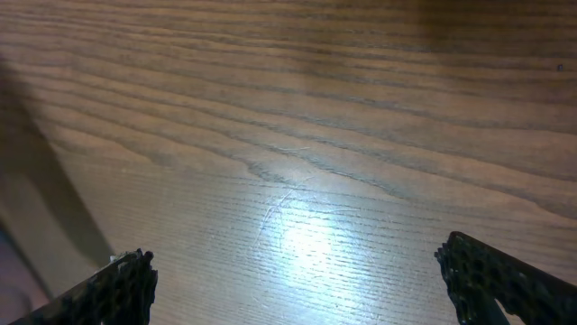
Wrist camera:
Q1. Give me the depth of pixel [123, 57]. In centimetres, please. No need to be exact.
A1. 21 centimeters.

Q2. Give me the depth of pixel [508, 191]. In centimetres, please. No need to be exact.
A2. 17 centimeters.

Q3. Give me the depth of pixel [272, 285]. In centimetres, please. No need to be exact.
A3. 23 centimeters.

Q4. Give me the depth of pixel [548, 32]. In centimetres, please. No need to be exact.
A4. 15 centimeters.

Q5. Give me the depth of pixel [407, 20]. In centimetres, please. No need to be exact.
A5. 16 centimeters.

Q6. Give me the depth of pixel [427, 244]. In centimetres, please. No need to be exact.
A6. 19 centimeters.

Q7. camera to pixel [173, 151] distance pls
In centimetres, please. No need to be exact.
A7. 22 centimeters.

